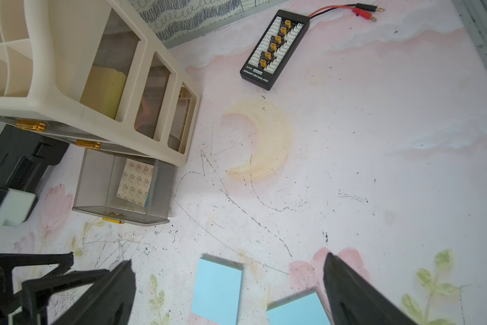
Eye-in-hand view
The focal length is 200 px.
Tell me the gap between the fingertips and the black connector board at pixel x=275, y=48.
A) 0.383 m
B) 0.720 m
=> A
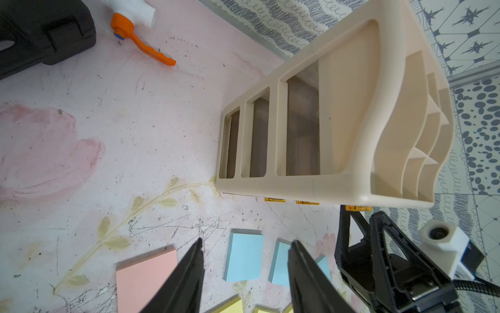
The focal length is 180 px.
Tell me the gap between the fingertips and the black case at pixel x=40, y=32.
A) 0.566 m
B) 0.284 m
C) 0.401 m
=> B
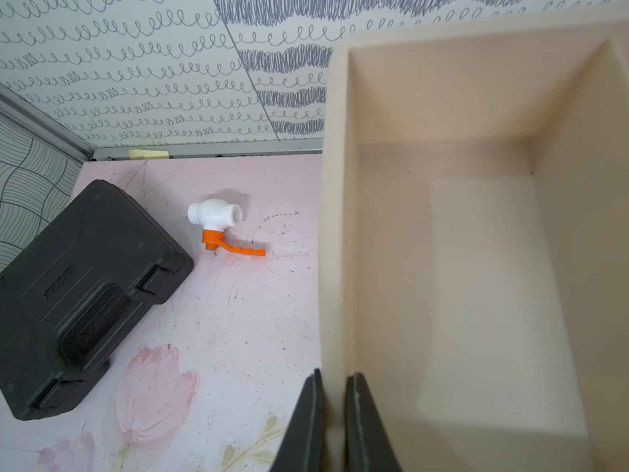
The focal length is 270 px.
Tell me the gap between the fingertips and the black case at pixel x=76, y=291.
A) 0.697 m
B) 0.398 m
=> B
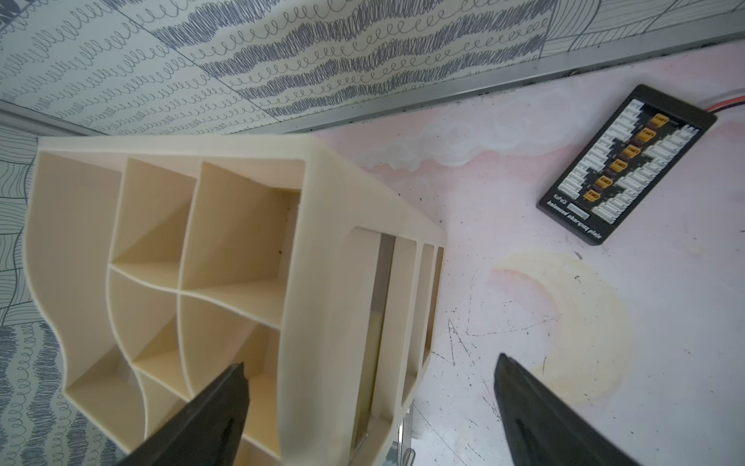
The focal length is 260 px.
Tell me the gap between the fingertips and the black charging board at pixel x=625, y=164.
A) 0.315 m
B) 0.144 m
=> A
